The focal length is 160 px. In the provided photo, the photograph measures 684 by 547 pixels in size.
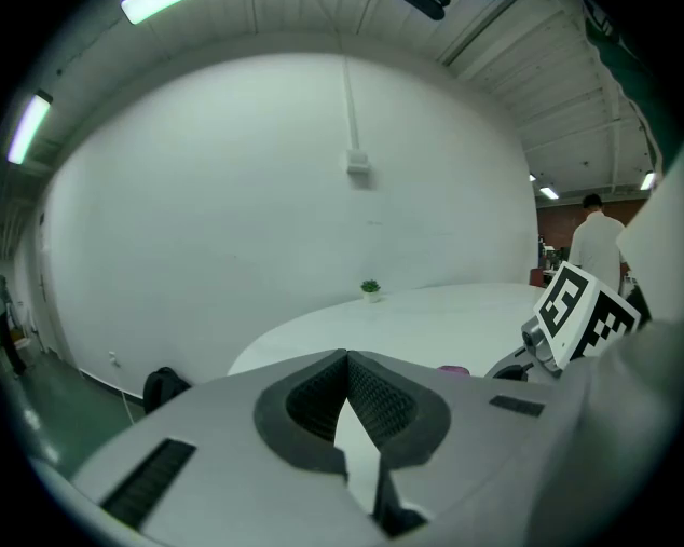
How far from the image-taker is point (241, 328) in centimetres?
61.7

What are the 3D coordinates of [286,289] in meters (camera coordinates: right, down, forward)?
(-0.224, 0.066, 0.636)

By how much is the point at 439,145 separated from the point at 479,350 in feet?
3.345

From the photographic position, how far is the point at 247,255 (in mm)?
591

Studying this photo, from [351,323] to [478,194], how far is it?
1094 millimetres

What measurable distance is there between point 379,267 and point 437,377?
0.646 m

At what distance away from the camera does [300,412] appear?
6.2 centimetres

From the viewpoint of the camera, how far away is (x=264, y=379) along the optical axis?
0.070 m

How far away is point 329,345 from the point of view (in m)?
0.369

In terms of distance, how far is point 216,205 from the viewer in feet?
1.766

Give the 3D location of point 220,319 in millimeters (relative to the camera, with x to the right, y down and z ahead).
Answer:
(-522, 201, 596)

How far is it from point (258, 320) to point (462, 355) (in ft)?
2.287

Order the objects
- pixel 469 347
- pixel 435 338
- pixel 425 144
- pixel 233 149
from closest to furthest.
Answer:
pixel 469 347 < pixel 435 338 < pixel 233 149 < pixel 425 144

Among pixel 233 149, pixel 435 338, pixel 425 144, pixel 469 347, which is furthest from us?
pixel 425 144

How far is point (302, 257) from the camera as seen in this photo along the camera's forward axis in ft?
2.079

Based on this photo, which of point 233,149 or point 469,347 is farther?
point 233,149

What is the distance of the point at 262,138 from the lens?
53.2 cm

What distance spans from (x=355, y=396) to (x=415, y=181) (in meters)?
0.869

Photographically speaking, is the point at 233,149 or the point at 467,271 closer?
the point at 233,149

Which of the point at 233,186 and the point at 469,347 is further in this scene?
the point at 233,186

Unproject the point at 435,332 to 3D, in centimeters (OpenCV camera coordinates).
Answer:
(24.0, 15.4, 37.4)

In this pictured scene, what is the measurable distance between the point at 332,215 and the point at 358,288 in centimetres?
32.6

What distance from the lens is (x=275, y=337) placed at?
40.9 cm
